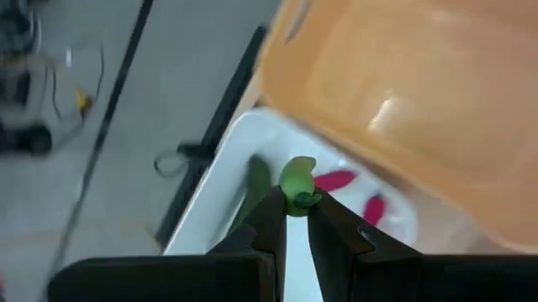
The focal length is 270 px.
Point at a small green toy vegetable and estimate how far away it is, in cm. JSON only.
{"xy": [296, 181], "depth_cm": 10.0}
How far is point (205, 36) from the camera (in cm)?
129.1
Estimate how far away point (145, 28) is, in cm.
144.6
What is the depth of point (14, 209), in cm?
211.0
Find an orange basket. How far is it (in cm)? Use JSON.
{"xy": [404, 75], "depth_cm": 22.2}
